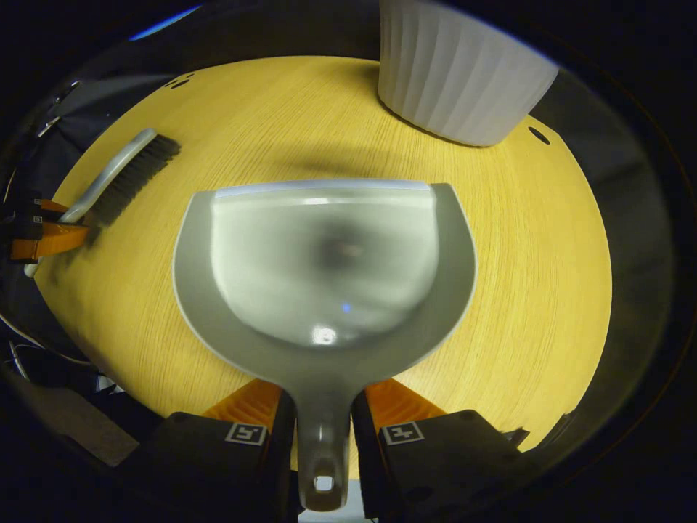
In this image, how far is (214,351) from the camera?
0.10 metres

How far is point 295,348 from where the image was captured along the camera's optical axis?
0.458ft

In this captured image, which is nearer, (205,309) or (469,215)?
(205,309)

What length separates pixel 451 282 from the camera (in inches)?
5.59

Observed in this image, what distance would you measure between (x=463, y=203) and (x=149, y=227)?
1.003ft

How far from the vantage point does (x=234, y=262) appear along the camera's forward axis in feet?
0.52

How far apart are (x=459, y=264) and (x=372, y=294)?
0.06 m

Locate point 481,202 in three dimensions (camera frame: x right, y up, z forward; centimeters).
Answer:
(13.4, 6.6, 19.7)

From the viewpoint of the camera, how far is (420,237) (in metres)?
0.17

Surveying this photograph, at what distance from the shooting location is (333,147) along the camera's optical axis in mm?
202

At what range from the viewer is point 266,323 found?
0.15m

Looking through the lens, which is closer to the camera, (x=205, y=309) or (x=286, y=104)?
(x=205, y=309)

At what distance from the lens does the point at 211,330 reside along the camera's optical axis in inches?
4.58

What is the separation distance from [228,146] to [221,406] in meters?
0.26

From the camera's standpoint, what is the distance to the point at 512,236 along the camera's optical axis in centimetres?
18.9

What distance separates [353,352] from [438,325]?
0.186ft

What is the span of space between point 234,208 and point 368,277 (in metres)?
0.12

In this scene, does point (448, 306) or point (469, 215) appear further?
point (469, 215)

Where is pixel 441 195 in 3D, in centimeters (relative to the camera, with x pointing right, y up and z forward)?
(7.5, 6.0, 17.0)

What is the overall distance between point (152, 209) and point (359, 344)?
244 millimetres

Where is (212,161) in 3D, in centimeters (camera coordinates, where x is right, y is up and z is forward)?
(-13.7, 12.0, 18.9)
